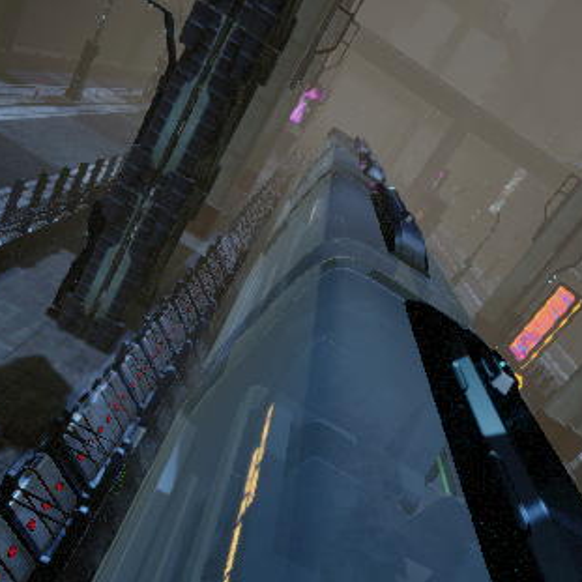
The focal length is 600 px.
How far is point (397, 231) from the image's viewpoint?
8140mm

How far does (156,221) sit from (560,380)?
1249 inches

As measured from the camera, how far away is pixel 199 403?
22.8 ft

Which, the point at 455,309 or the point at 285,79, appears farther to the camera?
the point at 455,309

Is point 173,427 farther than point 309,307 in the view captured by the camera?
Yes

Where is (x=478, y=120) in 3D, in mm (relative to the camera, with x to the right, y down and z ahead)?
(18101, -15881, 62374)

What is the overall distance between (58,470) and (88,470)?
2.09 ft

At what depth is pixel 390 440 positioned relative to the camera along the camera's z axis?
5758mm

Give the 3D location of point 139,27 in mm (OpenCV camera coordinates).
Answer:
(-10684, -17878, 45132)

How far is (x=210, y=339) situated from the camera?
1555 cm

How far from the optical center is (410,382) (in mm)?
6689

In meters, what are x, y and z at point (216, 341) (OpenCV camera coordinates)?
(-2.04, 1.46, 16.06)

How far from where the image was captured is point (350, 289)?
6.44 m

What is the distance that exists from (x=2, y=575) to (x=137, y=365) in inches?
196

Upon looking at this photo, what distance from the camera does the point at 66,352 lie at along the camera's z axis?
10704 mm

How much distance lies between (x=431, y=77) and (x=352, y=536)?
61222 millimetres

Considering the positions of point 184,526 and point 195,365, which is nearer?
point 184,526

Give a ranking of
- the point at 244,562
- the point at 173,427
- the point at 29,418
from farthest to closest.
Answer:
the point at 173,427
the point at 29,418
the point at 244,562

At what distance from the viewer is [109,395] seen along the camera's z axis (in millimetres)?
9155

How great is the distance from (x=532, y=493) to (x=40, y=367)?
29.9 feet

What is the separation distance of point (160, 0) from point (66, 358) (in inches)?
1580

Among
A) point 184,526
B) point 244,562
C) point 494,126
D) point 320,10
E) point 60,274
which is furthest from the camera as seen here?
point 494,126

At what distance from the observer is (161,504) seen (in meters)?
5.56
